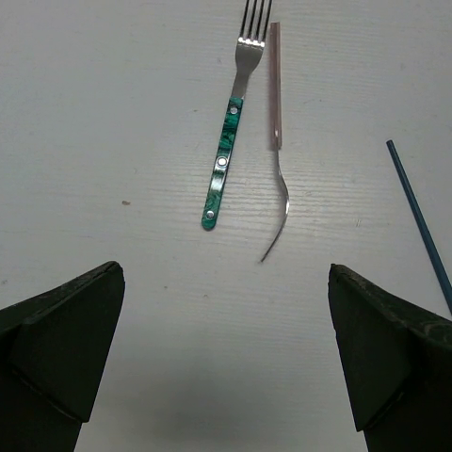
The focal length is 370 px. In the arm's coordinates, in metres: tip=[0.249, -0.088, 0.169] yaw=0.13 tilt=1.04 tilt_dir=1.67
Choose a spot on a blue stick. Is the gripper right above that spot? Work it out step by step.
Blue stick: pixel (440, 272)
Spot straight below the gripper: (223, 279)
Offset right in the image ≈ 0.182 m
Offset up in the image ≈ 0.005 m
Image right, in the arm's axes = (cos(yaw), sin(yaw)) = (cos(0.13), sin(0.13)) = (0.992, 0.130)
Image up, in the arm's axes = (-sin(yaw), cos(yaw)) = (-0.130, 0.992)
Move = offset right × image right + offset up × image up = 0.182 × (0.992, 0.130) + 0.005 × (-0.130, 0.992) = (0.180, 0.029) m
New position = tip + move = (0.249, -0.088) + (0.180, 0.029) = (0.429, -0.059) m
Length of the move = √(0.180² + 0.029²) = 0.182 m
Lined up (within 0.02 m)? 0.182 ≥ 0.02, so no
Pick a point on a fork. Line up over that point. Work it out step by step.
Fork: pixel (251, 38)
Spot straight below the gripper: (223, 279)
Offset right in the image ≈ 0.024 m
Offset up in the image ≈ 0.216 m
Image right, in the arm's axes = (cos(yaw), sin(yaw)) = (cos(0.13), sin(0.13)) = (0.992, 0.130)
Image up, in the arm's axes = (-sin(yaw), cos(yaw)) = (-0.130, 0.992)
Move = offset right × image right + offset up × image up = 0.024 × (0.992, 0.130) + 0.216 × (-0.130, 0.992) = (-0.004, 0.217) m
New position = tip + move = (0.249, -0.088) + (-0.004, 0.217) = (0.245, 0.129) m
Length of the move = √((-0.004)² + 0.217²) = 0.217 m
Lined up to begin with (within 0.02 m)? 0.217 ≥ 0.02, so no
